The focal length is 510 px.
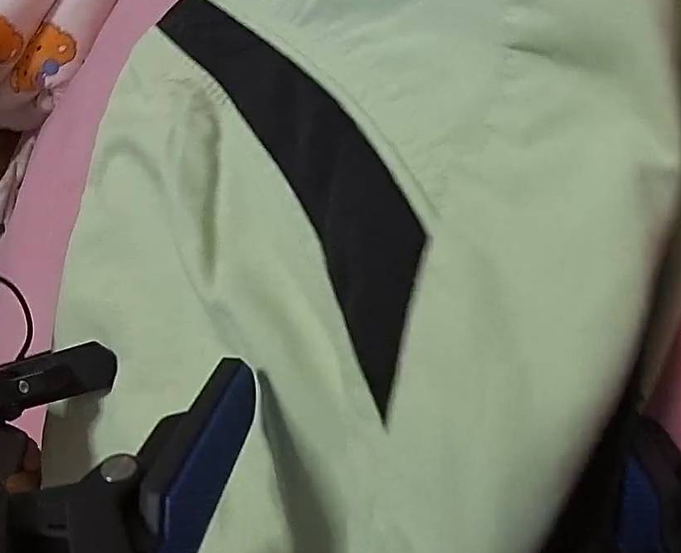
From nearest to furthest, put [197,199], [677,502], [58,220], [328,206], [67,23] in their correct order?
[677,502] → [328,206] → [197,199] → [58,220] → [67,23]

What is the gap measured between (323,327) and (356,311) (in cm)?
1.2

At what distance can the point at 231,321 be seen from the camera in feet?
0.438

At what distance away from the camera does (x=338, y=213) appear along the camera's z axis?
0.384 ft

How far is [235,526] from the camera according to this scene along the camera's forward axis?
120 millimetres

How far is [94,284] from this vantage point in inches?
7.79

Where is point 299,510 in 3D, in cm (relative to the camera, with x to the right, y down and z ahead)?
(-1.1, 5.5, 10.9)

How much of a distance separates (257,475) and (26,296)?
1.864 feet

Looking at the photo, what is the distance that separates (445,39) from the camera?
0.358ft

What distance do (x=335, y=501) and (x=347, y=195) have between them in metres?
0.070

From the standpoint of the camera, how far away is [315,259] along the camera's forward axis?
121mm

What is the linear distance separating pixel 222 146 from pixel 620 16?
0.405 feet

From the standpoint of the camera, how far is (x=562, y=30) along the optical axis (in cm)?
8.8

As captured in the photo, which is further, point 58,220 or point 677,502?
point 58,220

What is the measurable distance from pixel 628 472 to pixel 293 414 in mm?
74

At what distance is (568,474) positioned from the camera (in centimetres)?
6.8

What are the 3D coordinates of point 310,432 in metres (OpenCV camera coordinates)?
(-0.007, 0.036, 0.112)

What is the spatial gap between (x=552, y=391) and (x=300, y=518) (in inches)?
2.70

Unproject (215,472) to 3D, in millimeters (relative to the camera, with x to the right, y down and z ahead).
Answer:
(-24, 37, 89)

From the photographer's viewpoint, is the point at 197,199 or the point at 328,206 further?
the point at 197,199

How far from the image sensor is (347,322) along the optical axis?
110 millimetres

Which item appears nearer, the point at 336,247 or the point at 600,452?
the point at 600,452

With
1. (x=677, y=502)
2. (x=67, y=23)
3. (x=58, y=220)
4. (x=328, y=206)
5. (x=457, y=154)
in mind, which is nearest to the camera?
(x=677, y=502)
